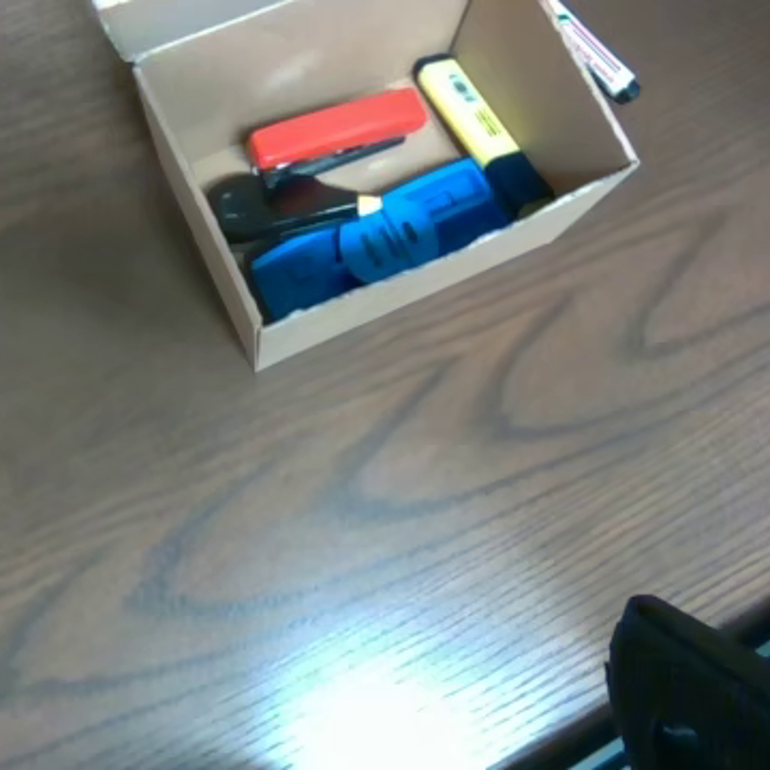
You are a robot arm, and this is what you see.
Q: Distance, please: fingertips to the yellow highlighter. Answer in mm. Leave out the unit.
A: 362
